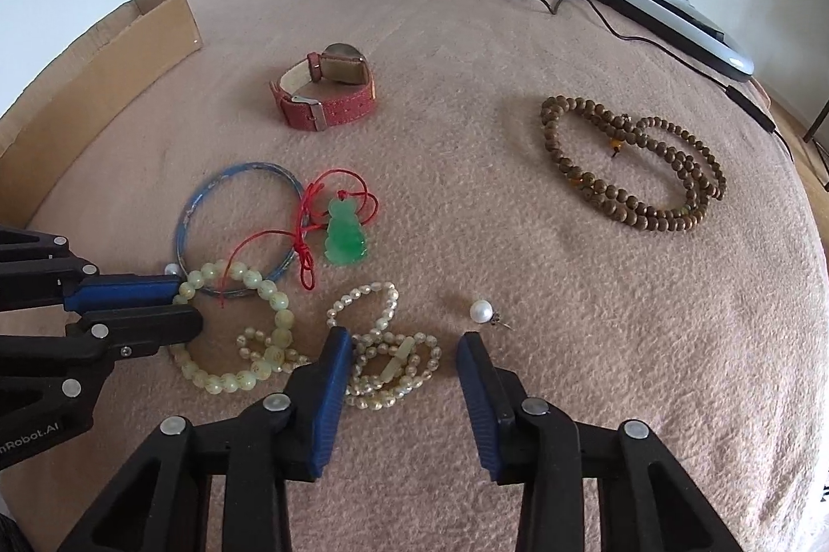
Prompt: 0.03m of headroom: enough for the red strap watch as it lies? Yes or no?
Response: yes

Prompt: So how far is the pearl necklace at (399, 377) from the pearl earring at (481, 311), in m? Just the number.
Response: 0.038

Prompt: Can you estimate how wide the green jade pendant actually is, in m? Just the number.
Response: 0.015

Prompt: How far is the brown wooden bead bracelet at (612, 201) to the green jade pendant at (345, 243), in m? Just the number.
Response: 0.122

